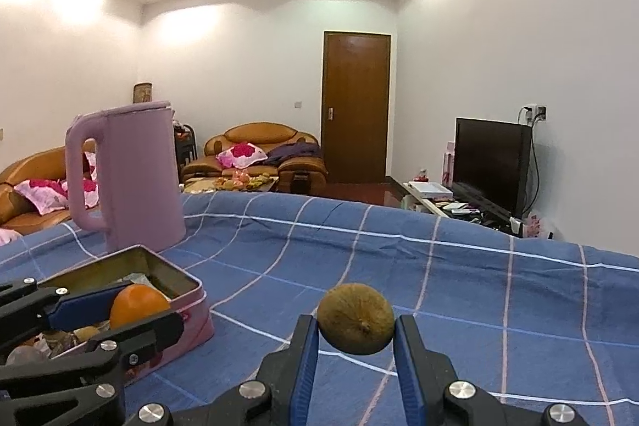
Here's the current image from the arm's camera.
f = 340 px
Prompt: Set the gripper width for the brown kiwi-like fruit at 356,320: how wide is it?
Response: I'd put it at 2.8 centimeters.

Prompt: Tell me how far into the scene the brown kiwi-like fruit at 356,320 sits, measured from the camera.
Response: I'd say 11.3 centimeters.

